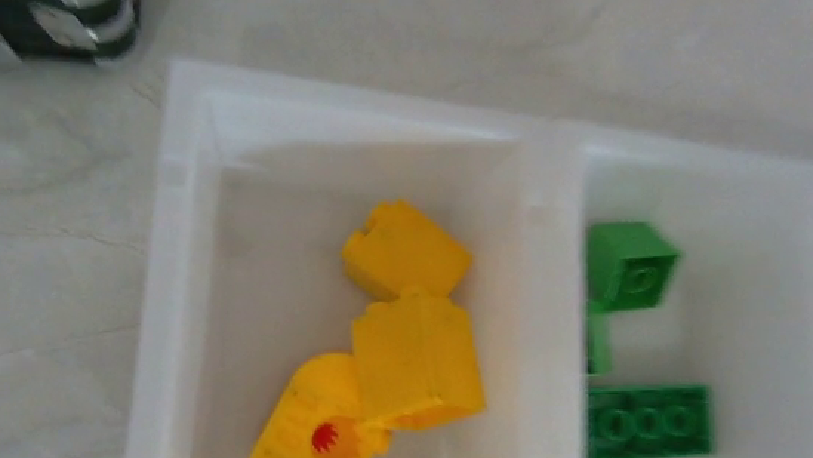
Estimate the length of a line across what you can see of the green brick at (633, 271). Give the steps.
Actual span ≈ 4.0 cm
Edges: (633, 223), (633, 309)
Span in pixels = 309 - 223 = 86 px
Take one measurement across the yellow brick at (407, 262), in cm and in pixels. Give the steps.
Actual span ≈ 4.0 cm
Edges: (364, 228), (446, 294)
Span in pixels = sqrt((446 - 364)^2 + (294 - 228)^2) = 105 px
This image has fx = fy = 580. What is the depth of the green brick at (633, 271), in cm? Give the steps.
Distance from the camera = focal length * actual span / span in pixels = 580 * 4.0 / 86 = 27.0 cm
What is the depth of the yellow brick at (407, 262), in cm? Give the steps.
Distance from the camera = focal length * actual span / span in pixels = 580 * 4.0 / 105 = 22.1 cm
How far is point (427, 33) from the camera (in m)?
0.277
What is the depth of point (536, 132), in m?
0.195
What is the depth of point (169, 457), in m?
0.155
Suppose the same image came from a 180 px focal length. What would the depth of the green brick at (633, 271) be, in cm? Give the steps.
Distance from the camera = focal length * actual span / span in pixels = 180 * 4.0 / 86 = 8.4 cm
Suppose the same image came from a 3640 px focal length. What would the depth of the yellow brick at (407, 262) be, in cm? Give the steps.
Distance from the camera = focal length * actual span / span in pixels = 3640 * 4.0 / 105 = 138.7 cm
